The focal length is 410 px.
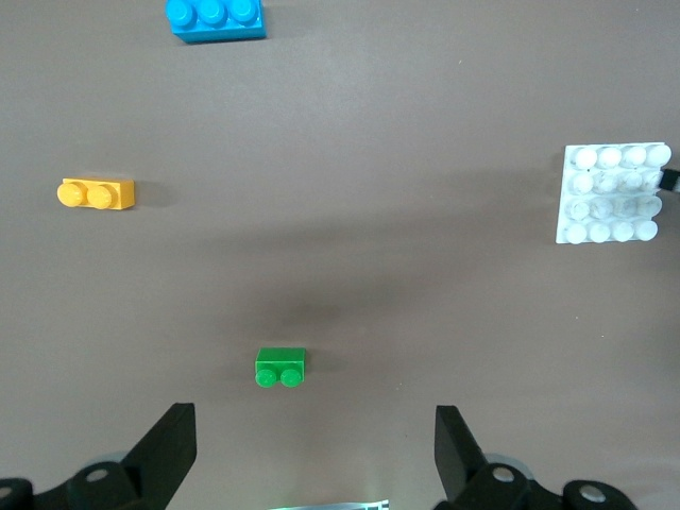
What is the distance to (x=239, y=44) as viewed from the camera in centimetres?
46.7

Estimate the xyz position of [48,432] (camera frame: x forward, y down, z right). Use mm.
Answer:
(587, 249, -424)

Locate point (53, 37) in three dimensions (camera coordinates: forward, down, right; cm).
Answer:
(45.4, -24.6, -32.1)

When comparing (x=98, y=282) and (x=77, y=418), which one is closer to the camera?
(x=98, y=282)

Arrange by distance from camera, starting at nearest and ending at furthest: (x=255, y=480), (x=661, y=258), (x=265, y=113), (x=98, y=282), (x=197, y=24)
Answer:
(x=197, y=24) < (x=265, y=113) < (x=98, y=282) < (x=661, y=258) < (x=255, y=480)

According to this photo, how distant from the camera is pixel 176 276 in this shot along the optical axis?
0.54 meters

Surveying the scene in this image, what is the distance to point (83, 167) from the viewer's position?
49.3 cm

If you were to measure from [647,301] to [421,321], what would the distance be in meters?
0.33

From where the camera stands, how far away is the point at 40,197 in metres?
0.50

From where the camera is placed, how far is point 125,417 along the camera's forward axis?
58.7cm

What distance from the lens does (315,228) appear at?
0.53 m

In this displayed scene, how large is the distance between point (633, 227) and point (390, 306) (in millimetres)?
339

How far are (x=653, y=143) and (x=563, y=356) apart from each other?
12.15 inches

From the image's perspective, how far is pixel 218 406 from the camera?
59.1cm

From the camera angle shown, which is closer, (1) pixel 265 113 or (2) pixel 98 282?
(1) pixel 265 113

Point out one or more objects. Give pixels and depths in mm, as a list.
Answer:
- table (97, 193): 450 mm

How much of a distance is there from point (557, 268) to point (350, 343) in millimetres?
304

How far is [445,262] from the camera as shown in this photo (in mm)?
551
